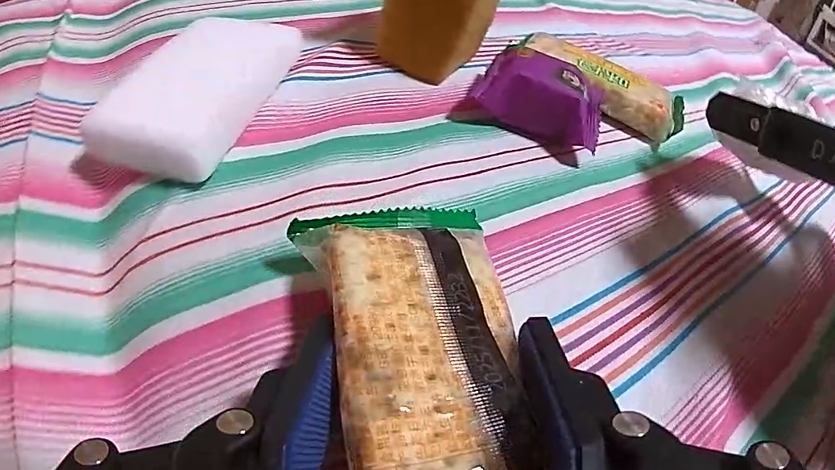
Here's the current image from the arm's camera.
Q: Someone behind the camera is looking at the purple sachet at (533, 93). Which way should they turn their head to see the white block at (189, 101), left or right? Format: JSON
A: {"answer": "left"}
Q: Listing them left to right as the camera sees them, which should I name first, the white block at (189, 101) or the purple sachet at (533, 93)? Format: JSON
A: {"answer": "the white block"}
Q: In a right-to-left scan of the image, is the striped cloth at (28, 297) met before or after the midpoint? Format: JSON
A: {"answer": "after"}
